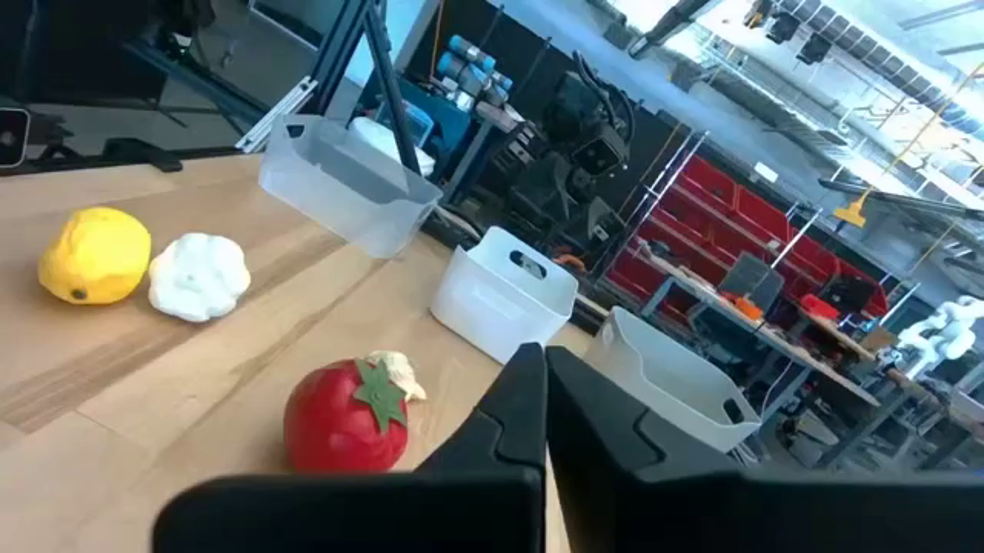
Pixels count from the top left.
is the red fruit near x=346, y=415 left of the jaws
Yes

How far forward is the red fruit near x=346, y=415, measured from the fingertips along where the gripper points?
~4.7 in

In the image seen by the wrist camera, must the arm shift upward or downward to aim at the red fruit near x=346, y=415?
Down

